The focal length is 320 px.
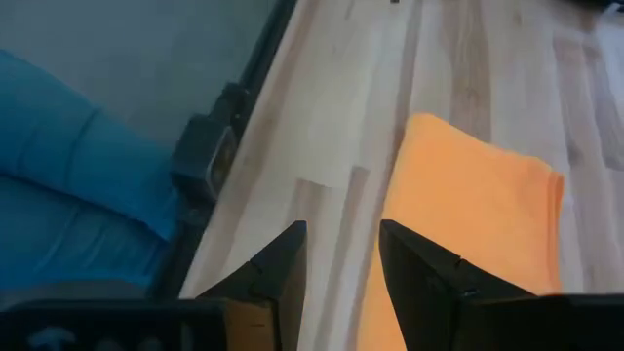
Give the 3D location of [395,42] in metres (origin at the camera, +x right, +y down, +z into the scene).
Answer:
(0.094, -0.152, 0.355)

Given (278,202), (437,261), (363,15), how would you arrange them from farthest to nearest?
(363,15), (278,202), (437,261)

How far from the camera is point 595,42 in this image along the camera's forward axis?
16.43 inches

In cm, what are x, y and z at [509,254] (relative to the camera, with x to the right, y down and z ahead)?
(16.7, 6.6, 26.6)

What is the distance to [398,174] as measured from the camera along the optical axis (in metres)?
0.284

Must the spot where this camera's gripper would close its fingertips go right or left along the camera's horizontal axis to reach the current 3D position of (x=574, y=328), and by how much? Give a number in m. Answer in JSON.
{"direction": "right", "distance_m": 0.020}

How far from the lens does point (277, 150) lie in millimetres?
276

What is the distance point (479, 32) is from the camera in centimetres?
38.6

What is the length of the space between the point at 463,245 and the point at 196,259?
0.214m

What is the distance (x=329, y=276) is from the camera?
0.241 m

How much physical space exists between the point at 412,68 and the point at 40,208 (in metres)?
0.558

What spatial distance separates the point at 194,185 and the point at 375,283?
15.1 centimetres

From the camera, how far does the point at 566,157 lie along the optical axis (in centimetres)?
33.0

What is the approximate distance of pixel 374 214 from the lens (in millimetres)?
268

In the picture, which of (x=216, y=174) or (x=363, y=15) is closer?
(x=216, y=174)

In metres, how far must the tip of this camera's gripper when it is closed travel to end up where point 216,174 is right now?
0.135

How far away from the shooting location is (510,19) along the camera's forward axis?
16.04 inches

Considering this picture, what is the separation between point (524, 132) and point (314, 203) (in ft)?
0.804

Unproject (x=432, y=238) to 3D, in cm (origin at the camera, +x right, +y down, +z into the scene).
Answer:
(10.0, 5.1, 26.2)

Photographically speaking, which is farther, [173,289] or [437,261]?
[173,289]

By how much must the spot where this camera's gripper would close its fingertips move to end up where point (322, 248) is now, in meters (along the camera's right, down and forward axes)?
(-0.003, 0.037, 0.140)

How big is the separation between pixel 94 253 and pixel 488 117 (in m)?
0.571

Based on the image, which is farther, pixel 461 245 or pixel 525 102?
pixel 525 102

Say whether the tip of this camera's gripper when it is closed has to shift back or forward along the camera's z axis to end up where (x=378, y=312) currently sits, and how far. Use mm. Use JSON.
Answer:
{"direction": "forward", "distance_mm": 124}

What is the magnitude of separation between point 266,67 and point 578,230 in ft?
1.104

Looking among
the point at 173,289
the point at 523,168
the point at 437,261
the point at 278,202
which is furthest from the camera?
the point at 523,168

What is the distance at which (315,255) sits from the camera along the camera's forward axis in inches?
9.66
